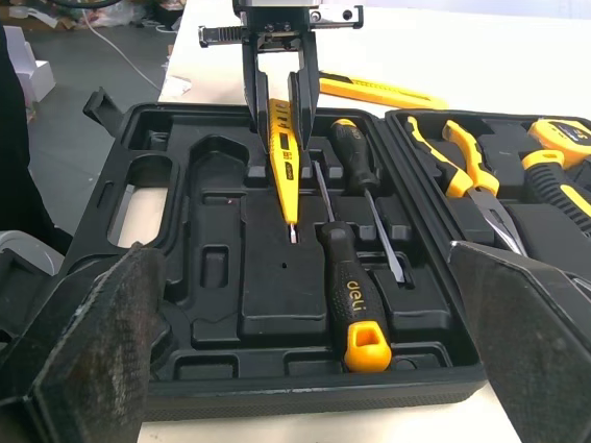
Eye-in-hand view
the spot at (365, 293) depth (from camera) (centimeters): 19.1
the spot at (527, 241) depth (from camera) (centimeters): 23.2
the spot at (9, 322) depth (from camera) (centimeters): 15.5
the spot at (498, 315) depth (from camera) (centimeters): 8.1
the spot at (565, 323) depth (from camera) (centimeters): 6.2
